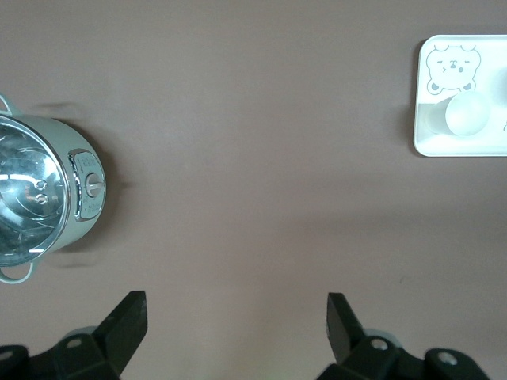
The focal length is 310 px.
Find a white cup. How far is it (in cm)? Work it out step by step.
Position in the image: (462, 115)
Edges: (450, 98), (468, 136)
Span in pixels = √((468 − 450)² + (136 − 98)²) = 42 px
Actual span ≈ 7.4 cm
Distance = focal length × actual span / span in pixels = 310 × 7.4 / 42 = 54.6 cm
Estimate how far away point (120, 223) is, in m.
0.61
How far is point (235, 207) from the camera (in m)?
0.61
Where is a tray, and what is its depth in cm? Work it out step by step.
Position in the image: (456, 63)
Edges: (460, 36), (460, 155)
Span in pixels = 155 − 36 = 119 px
Actual span ≈ 22.1 cm
Distance = focal length × actual span / span in pixels = 310 × 22.1 / 119 = 57.6 cm
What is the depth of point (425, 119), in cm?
58.5
